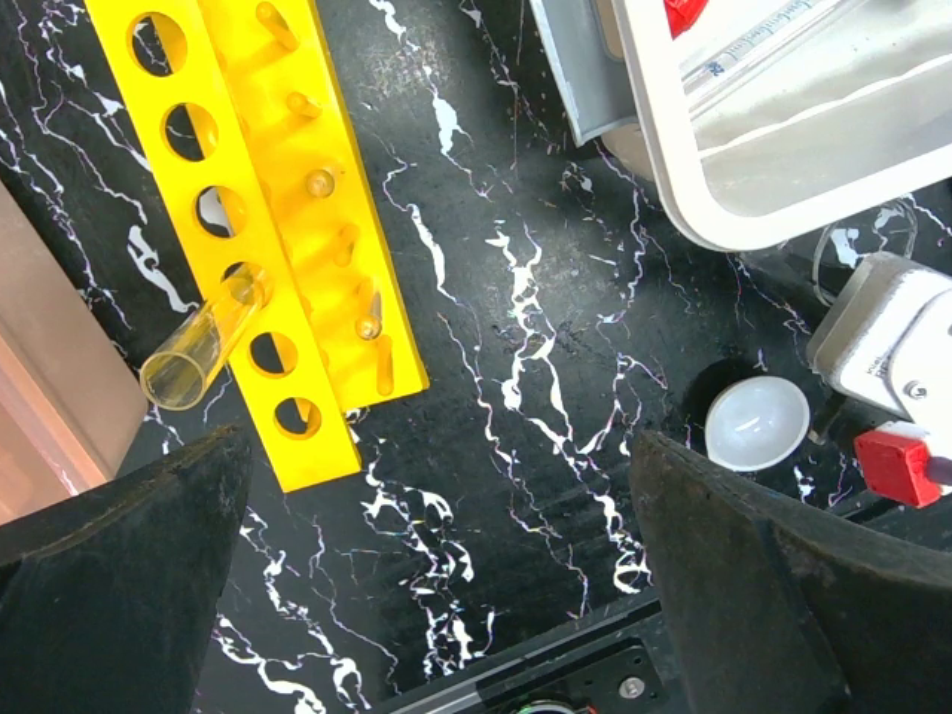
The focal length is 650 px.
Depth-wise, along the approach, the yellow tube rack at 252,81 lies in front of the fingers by 0.22 meters.
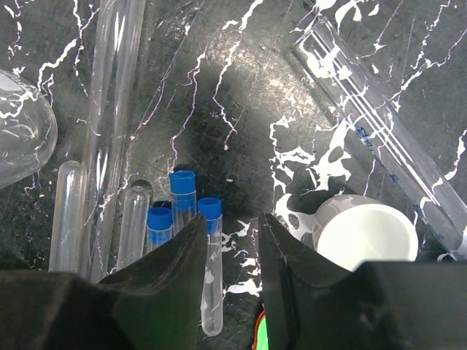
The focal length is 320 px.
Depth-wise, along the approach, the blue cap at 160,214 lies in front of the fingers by 0.01 meters.
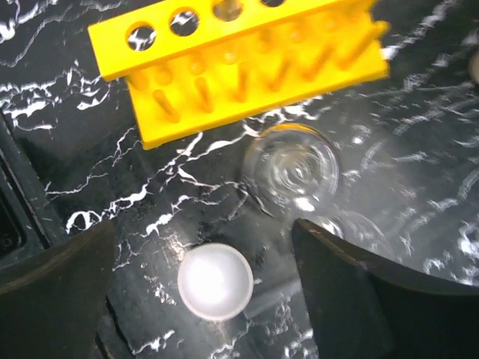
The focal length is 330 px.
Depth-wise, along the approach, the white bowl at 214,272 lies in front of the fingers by 0.04 meters.
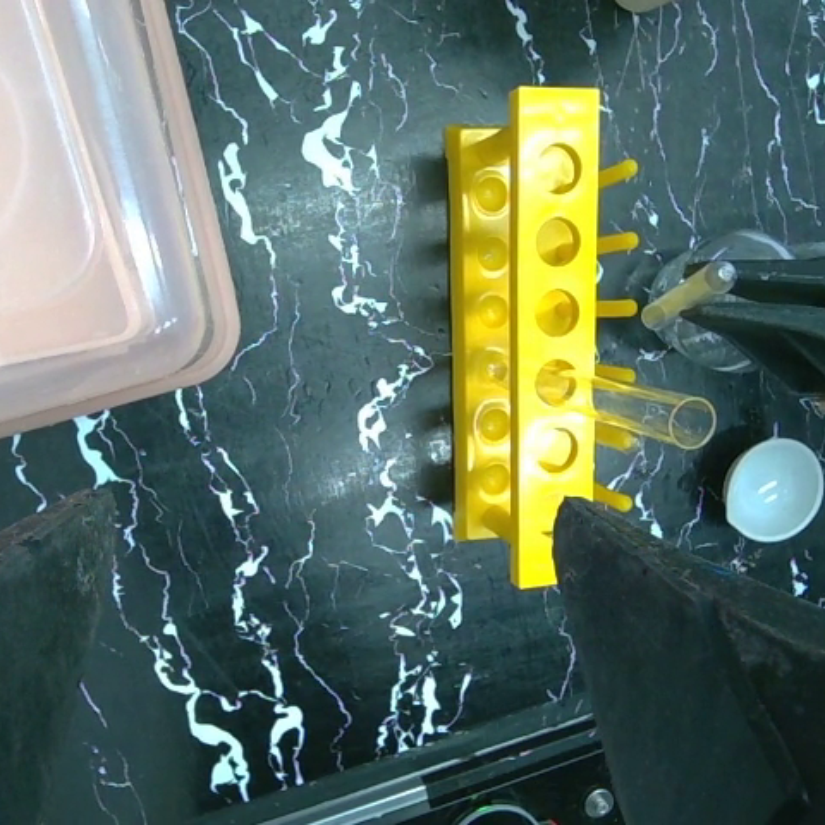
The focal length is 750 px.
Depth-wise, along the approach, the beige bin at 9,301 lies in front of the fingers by 0.19 meters.
